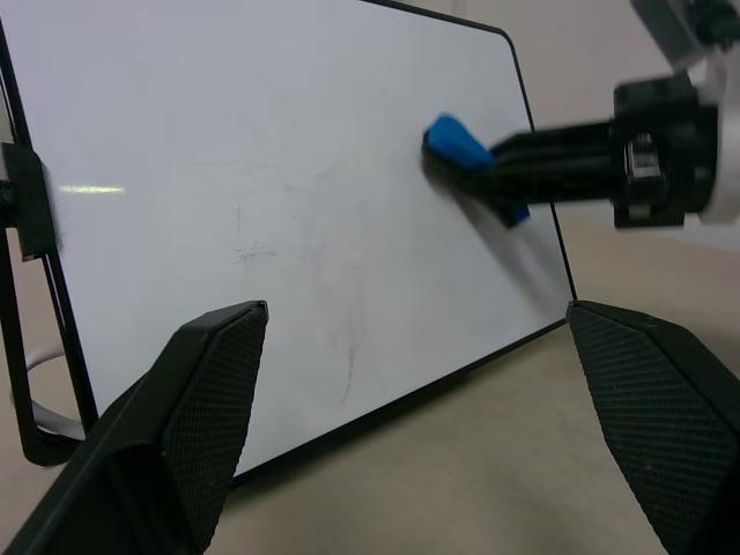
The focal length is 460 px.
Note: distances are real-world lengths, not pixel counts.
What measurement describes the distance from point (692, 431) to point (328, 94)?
0.639 feet

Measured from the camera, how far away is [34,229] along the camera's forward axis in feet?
0.453

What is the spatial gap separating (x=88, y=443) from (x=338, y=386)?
0.451 feet

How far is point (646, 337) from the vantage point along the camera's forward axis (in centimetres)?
7.6

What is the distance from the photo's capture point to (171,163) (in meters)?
0.169

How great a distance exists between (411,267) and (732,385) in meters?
0.166

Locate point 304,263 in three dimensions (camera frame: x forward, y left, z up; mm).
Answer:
(193, 28, 7)

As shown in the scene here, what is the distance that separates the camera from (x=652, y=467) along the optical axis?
0.072 metres

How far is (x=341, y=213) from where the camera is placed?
20.7cm

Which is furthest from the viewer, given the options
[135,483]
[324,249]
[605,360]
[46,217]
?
[324,249]

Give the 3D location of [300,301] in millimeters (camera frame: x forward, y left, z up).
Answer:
(189, 29, -9)

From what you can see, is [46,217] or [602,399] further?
[46,217]

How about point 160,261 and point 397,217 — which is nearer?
point 160,261

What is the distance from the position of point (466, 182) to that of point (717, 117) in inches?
4.07

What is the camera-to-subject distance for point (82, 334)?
0.482 ft

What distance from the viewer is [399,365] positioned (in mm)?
212

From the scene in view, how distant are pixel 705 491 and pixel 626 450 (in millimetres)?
18

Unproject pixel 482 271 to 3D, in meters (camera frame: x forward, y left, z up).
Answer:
(0.254, -0.063, 0.004)

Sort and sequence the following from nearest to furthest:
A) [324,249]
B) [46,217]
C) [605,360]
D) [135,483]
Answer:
1. [135,483]
2. [605,360]
3. [46,217]
4. [324,249]

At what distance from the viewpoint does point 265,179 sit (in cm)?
18.9

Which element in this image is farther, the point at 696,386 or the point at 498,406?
the point at 498,406

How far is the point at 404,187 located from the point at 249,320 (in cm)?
15.7

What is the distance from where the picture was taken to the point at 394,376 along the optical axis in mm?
209
